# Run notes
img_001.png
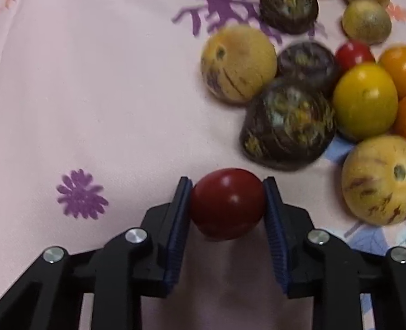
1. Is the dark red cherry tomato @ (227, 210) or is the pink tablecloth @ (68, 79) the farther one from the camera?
The pink tablecloth
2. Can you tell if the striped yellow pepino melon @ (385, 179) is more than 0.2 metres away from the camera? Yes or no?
No
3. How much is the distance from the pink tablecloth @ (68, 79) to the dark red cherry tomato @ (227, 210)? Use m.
Approx. 0.130 metres
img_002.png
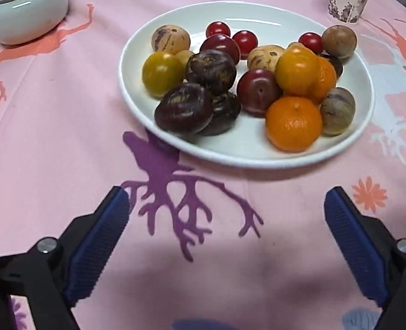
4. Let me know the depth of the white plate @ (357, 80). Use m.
Approx. 0.248 metres
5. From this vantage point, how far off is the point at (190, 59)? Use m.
Approx. 0.215 metres
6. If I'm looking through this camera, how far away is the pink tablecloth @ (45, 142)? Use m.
Approx. 0.225 metres
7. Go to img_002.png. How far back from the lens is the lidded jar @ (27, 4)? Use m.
Approx. 0.279 metres
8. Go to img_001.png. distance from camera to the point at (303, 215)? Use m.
Approx. 0.094 metres
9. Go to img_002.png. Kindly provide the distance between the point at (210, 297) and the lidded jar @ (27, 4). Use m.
Approx. 0.399 metres
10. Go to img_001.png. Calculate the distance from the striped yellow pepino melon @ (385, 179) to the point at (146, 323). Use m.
Approx. 0.122 metres
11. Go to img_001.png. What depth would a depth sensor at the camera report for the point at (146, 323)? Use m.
Approx. 0.110 metres
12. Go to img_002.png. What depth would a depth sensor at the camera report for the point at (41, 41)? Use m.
Approx. 0.321 metres
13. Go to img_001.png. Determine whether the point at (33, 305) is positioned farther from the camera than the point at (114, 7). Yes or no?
No
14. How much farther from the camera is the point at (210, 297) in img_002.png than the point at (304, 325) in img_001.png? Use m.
0.060 metres
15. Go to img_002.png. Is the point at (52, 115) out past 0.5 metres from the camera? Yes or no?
No
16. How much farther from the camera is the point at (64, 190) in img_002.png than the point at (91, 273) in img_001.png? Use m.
0.127 metres
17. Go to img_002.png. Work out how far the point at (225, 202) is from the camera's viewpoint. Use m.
Approx. 0.202 metres
